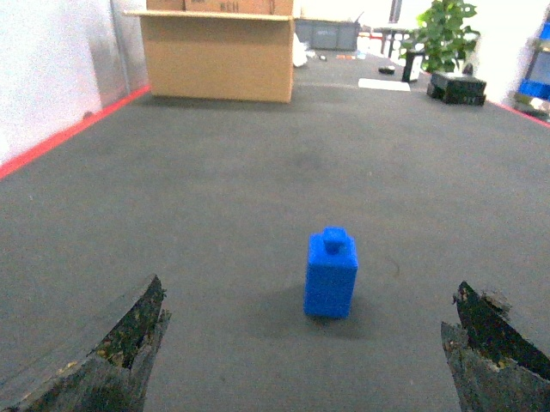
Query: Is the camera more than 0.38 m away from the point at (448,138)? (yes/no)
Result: yes
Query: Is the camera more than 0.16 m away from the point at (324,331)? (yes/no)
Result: yes
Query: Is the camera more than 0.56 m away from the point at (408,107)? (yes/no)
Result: yes
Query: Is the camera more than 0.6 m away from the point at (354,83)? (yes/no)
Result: yes
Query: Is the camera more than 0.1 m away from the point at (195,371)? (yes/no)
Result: yes
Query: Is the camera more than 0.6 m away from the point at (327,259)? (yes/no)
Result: no
